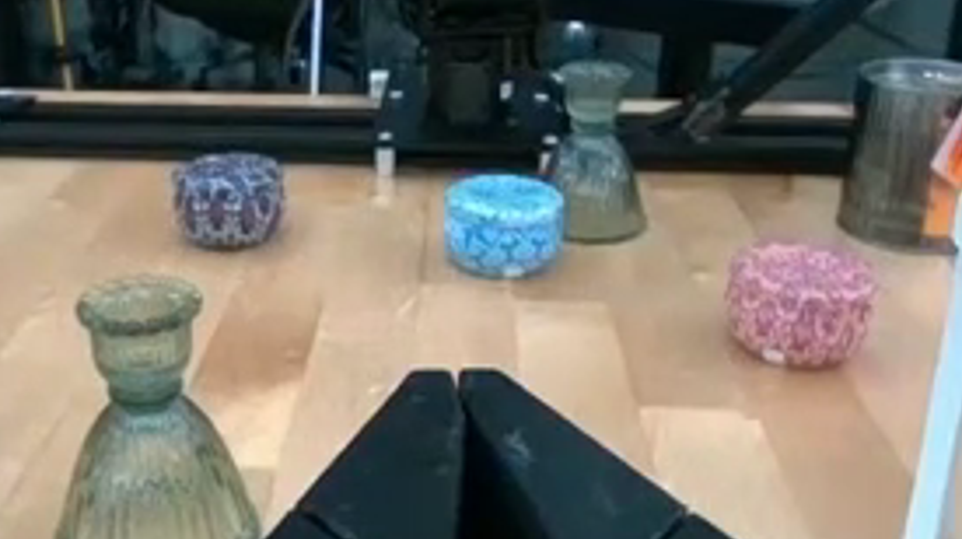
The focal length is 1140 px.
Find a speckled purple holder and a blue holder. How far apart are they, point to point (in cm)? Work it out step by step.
Speckled purple holder: pixel (229, 187), depth ≈ 62.9 cm
Blue holder: pixel (498, 225), depth ≈ 58.8 cm
Difference across the image ≈ 14.5 cm
Depth difference = 62.9 − 58.8 = 4.1 cm
Straight-line distance = √(difference across the image² + depth difference²) = √(14.5² + 4.1²) = 15.1 cm
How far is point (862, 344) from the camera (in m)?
0.526
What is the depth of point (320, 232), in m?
0.663
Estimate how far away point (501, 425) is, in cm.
9.1
